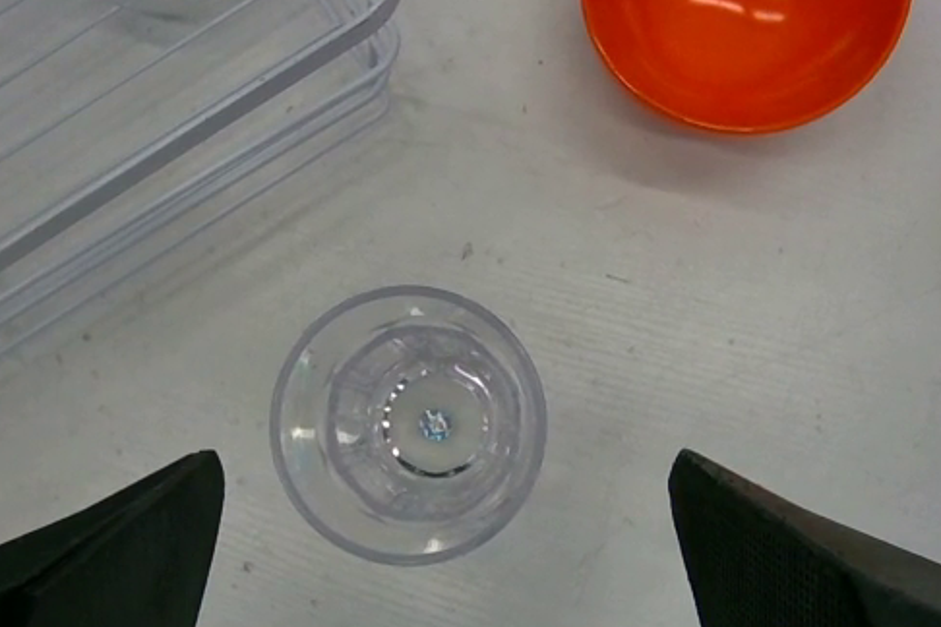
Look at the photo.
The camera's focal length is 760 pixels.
Does the orange-red bowl seen at (x=748, y=2) come after or before the image centre in a left-to-right scan? Answer: After.
To centre the orange-red bowl seen at (x=748, y=2) by trimming the frame, which side should I trim, right or left? Answer: Left.
